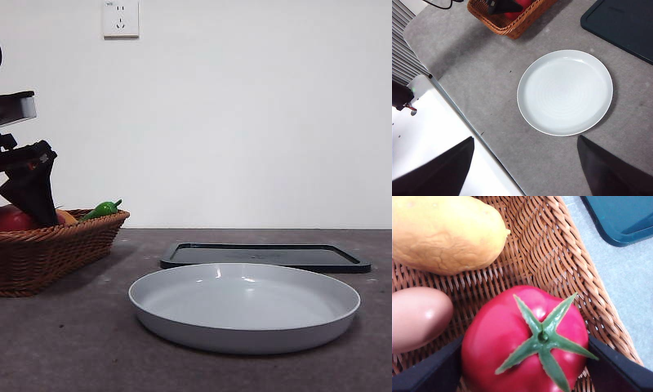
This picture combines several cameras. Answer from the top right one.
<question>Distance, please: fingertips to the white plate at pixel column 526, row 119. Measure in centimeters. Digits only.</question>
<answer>24.1</answer>
